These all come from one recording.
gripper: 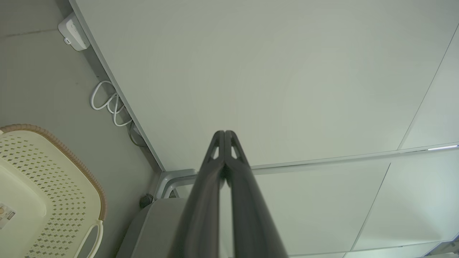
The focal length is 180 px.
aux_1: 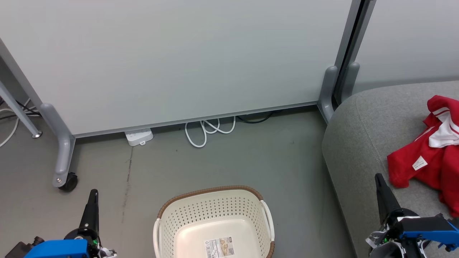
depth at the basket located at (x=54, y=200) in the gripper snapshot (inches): 16.3
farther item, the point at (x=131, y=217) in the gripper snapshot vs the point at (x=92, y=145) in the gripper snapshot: point at (x=131, y=217) in the gripper snapshot
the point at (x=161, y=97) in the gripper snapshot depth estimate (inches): 26.7
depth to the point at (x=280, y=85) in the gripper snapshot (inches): 25.4
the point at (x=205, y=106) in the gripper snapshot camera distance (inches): 27.5
